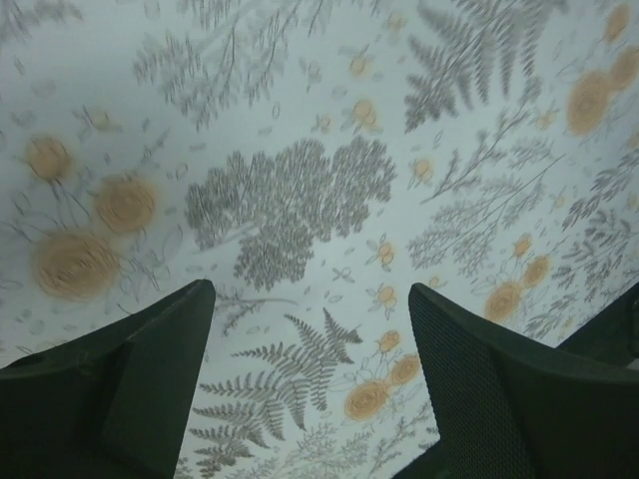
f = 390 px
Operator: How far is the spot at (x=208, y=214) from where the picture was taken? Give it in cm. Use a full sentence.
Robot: The spot at (x=208, y=214) sits 21.8 centimetres from the camera.
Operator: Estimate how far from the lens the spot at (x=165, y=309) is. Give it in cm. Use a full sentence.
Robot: In this image, the depth of the spot at (x=165, y=309) is roughly 11.1 centimetres.
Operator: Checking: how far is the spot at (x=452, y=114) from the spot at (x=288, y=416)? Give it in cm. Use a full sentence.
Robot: The actual distance between the spot at (x=452, y=114) and the spot at (x=288, y=416) is close to 24.6 centimetres.
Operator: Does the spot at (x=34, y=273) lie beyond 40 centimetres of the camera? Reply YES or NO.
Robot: NO
